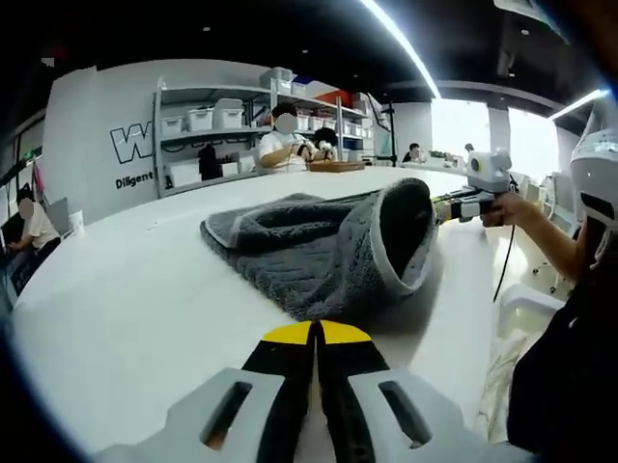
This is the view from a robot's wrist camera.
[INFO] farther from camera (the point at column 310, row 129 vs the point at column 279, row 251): point at column 310, row 129
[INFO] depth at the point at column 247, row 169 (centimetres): 258.3
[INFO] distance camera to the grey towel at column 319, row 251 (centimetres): 21.7
